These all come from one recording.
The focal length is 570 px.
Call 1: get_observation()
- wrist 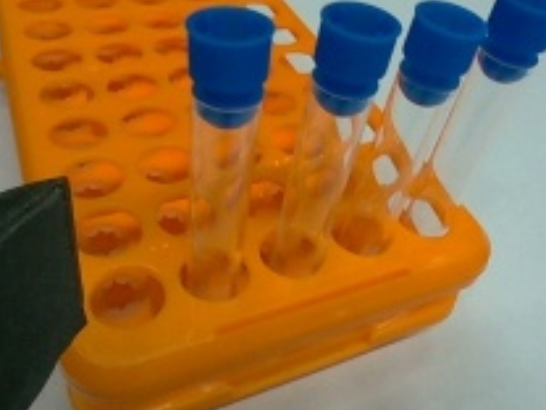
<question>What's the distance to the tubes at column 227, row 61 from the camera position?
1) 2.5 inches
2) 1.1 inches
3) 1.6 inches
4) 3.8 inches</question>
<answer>4)</answer>
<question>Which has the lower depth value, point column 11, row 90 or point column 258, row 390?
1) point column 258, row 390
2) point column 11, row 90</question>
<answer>1)</answer>
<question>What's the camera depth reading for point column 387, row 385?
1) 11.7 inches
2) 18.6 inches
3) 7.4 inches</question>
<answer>3)</answer>
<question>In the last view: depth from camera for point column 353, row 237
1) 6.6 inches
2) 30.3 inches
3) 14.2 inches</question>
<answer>1)</answer>
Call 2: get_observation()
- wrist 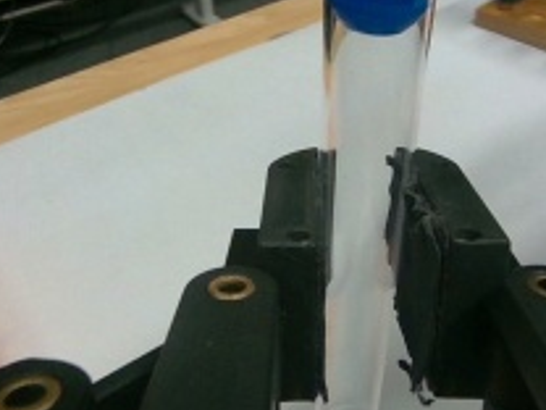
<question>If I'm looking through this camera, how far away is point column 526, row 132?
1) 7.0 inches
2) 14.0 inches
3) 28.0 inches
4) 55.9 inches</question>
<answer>2)</answer>
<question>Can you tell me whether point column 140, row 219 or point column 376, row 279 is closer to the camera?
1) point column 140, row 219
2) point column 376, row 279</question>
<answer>2)</answer>
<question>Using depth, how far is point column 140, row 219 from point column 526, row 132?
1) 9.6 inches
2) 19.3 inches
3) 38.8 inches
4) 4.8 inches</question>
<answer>1)</answer>
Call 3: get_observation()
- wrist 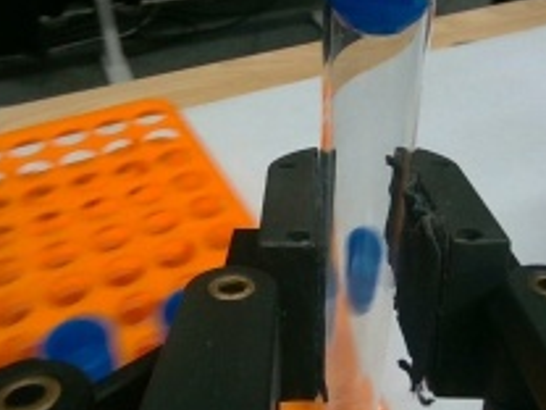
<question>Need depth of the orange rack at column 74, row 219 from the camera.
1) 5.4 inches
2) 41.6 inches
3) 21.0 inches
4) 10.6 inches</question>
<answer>4)</answer>
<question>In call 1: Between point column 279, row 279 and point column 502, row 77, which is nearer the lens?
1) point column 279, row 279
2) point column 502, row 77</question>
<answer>2)</answer>
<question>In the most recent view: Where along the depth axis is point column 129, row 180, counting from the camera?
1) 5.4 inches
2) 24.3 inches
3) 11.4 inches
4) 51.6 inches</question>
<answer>3)</answer>
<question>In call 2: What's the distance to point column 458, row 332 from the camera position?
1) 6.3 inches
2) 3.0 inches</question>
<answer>2)</answer>
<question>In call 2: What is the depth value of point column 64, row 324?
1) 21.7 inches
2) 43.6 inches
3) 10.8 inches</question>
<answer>3)</answer>
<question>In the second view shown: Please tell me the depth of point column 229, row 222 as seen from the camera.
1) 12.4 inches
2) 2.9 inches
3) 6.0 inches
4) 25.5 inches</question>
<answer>1)</answer>
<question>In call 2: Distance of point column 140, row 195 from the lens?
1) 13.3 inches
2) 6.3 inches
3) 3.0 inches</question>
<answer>1)</answer>
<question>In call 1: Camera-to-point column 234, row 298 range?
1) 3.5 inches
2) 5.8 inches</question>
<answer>2)</answer>
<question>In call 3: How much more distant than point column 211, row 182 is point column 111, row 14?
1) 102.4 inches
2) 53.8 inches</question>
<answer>2)</answer>
